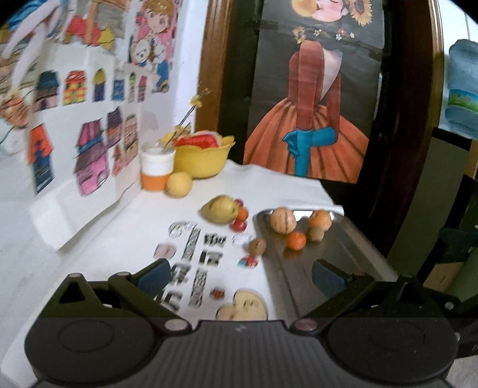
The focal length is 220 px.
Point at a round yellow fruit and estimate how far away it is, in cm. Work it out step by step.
Pixel: (179, 182)
Edge pixels: (166, 184), (192, 184)
Size in the image = 192 - 166 = 26 px
Real size ≈ 5.8 cm
Depth = focal length · real size / size in the image = 220 · 5.8 / 26 = 49.1 cm
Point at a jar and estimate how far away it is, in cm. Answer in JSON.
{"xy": [156, 163], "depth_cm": 45.8}
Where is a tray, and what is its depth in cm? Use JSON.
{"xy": [344, 247], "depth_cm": 37.5}
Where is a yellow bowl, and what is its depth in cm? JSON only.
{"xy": [194, 161], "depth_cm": 53.4}
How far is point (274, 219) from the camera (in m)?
0.398
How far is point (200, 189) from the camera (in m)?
0.536
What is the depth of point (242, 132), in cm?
91.8
